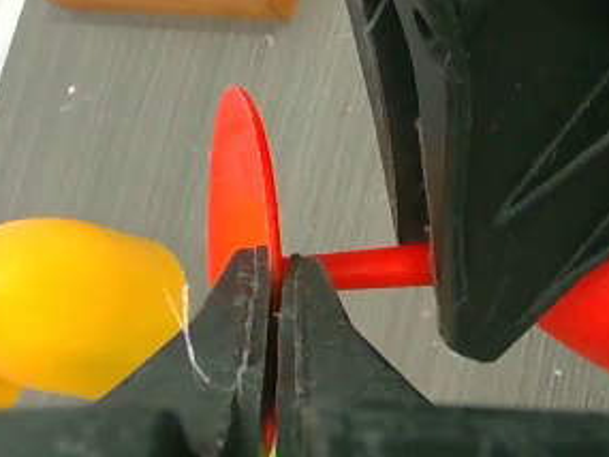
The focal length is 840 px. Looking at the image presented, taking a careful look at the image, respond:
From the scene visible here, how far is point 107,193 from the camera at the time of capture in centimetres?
69.0

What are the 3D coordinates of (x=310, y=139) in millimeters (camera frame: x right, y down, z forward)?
(4, -64, 597)

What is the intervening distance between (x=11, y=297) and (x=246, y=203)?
206 mm

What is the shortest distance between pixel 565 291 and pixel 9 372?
10.50 inches

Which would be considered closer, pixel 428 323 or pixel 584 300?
pixel 584 300

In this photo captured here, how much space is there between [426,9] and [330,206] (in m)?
0.466

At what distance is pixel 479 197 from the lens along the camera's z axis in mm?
141

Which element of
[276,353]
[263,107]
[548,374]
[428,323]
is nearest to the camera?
[276,353]

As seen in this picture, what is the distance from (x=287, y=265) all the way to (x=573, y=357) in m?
0.381

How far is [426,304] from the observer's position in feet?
1.737

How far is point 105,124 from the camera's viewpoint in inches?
27.84

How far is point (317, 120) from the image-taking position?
59.7 centimetres

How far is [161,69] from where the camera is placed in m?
0.685

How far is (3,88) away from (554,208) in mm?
734

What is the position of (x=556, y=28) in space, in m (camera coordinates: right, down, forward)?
(0.037, -0.030, 0.123)

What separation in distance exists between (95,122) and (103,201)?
0.074 metres

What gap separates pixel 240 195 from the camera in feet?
0.554

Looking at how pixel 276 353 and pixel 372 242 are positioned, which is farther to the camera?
pixel 372 242

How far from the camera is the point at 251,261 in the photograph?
13.7cm

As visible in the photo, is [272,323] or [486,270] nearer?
[272,323]

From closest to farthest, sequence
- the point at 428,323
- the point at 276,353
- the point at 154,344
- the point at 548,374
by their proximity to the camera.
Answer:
the point at 276,353 < the point at 154,344 < the point at 548,374 < the point at 428,323

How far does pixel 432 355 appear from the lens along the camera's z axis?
522 millimetres

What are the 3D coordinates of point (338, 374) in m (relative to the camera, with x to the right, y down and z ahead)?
(0.004, 0.016, 0.091)
